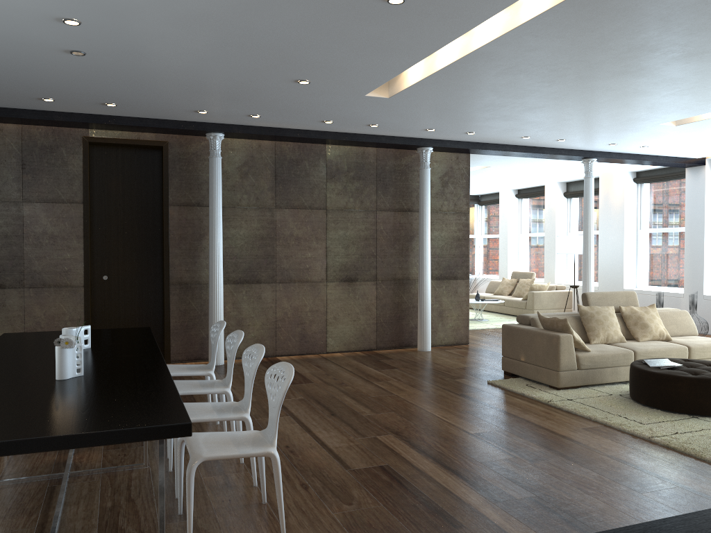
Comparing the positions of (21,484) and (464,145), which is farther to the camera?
(464,145)

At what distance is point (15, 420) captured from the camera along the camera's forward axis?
260 centimetres

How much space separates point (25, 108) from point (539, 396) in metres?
6.24

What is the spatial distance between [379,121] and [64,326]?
4.51 metres

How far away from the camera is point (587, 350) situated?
6.41 meters

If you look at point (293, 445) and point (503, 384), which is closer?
point (293, 445)

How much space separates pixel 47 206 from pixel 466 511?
6.09 meters

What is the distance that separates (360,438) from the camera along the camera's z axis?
15.5 feet

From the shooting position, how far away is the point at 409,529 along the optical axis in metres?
3.20

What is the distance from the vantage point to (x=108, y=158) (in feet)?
25.3

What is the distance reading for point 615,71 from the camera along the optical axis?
5.35 metres

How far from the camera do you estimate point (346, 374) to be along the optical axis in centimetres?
716

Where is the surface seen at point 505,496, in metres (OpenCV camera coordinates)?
(0.88, 1.35, 3.62)

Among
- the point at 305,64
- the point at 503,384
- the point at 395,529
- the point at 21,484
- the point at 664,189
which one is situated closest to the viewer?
the point at 395,529

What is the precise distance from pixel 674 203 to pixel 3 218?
1099 centimetres

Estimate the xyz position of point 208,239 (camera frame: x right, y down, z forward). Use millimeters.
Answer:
(-1896, -345, 7950)

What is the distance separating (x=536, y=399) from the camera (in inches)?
233

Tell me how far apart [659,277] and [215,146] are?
28.9 feet

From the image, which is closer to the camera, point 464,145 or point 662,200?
point 464,145

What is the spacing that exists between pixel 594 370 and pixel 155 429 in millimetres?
5114

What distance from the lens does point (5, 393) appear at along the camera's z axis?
307cm

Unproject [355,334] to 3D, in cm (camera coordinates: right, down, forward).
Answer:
(0, 96, 872)

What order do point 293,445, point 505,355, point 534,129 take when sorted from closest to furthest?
point 293,445 → point 505,355 → point 534,129
